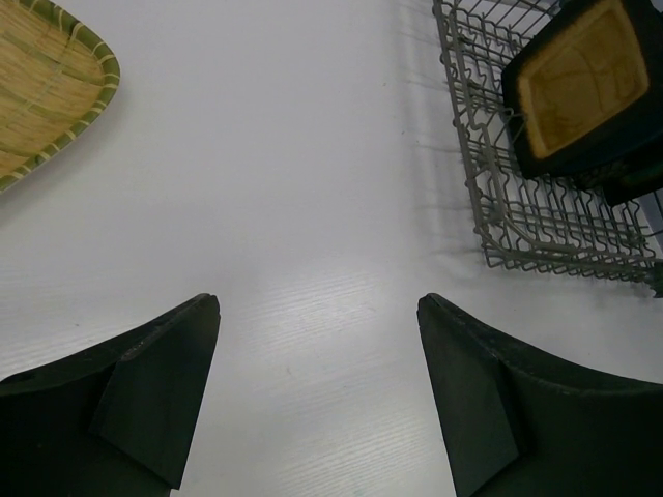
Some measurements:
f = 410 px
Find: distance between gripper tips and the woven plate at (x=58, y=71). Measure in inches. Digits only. 13
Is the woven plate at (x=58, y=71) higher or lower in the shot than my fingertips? higher
